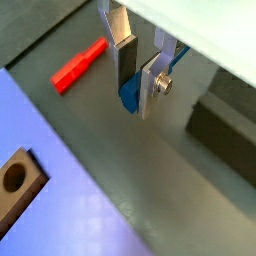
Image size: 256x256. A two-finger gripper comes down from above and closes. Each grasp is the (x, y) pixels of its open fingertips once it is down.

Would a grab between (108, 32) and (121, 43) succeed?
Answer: No

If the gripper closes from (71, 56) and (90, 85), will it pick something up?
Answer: Yes

